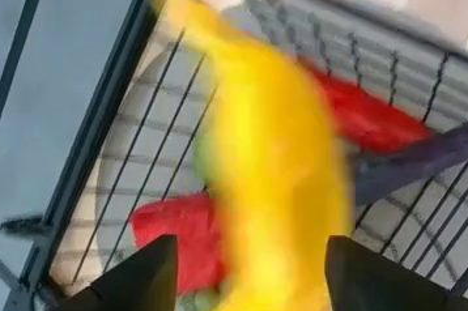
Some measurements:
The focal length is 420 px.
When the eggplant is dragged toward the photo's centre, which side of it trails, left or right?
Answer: right
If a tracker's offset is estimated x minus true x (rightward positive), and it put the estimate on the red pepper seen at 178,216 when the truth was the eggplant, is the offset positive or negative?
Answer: negative
